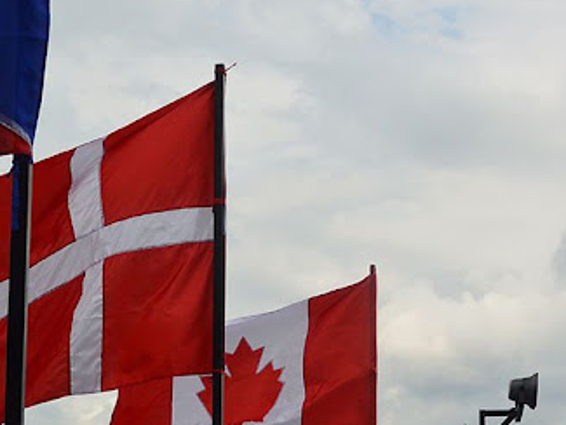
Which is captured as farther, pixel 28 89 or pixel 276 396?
pixel 276 396

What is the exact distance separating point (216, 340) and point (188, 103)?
7.34 ft

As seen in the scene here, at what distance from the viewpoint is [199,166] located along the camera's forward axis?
1305 cm

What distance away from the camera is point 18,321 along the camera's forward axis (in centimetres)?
800

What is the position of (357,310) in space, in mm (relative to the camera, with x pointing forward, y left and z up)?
(19906, -1022, -1343)

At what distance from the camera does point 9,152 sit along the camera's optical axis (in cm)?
816

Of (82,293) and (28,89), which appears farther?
(82,293)

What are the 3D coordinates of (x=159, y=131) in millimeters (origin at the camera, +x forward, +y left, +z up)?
(12989, 1102, 722)

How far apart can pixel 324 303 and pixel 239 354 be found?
4.60 ft

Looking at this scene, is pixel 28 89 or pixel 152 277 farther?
pixel 152 277

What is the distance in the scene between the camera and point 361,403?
19434mm

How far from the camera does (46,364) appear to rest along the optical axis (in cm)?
1174

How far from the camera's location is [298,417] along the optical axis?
19.3 m

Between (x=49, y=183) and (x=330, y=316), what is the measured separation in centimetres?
811

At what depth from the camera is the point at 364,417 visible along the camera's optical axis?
63.6ft

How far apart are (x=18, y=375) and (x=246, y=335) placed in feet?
37.9

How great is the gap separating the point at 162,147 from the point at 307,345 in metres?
7.19

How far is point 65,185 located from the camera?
489 inches

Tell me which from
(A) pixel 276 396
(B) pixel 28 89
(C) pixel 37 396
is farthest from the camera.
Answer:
(A) pixel 276 396

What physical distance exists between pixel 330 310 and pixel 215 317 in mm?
7356

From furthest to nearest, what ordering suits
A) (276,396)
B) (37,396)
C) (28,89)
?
(276,396) → (37,396) → (28,89)

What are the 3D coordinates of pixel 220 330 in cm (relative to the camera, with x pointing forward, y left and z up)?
(1256, 54, -102)

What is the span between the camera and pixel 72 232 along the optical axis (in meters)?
12.3
